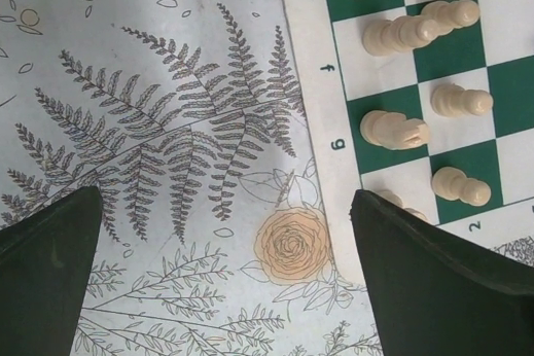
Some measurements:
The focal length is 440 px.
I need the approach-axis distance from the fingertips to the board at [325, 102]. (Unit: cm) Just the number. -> 6.7
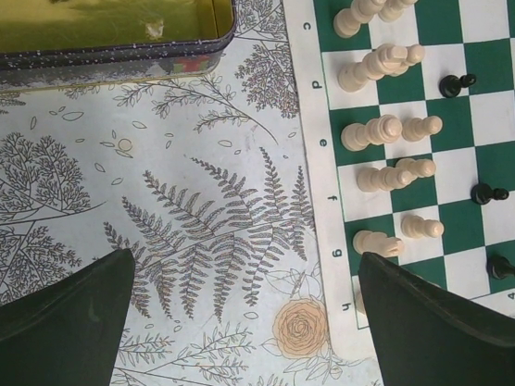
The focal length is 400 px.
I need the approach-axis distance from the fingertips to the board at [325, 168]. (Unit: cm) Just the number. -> 10.5
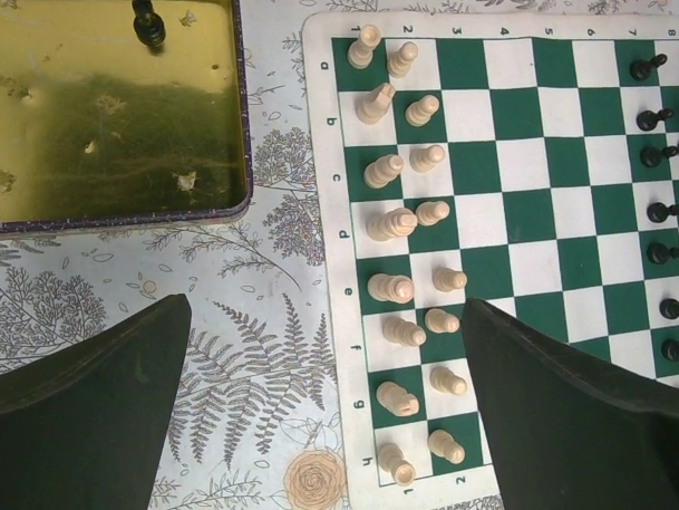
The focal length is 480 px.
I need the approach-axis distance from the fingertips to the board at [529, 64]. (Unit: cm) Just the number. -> 24.4
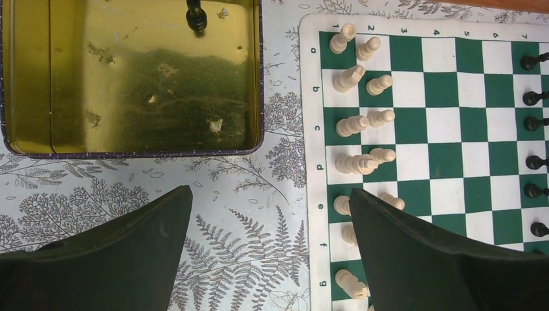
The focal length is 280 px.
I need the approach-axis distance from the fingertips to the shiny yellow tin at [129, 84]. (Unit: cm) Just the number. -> 11.9
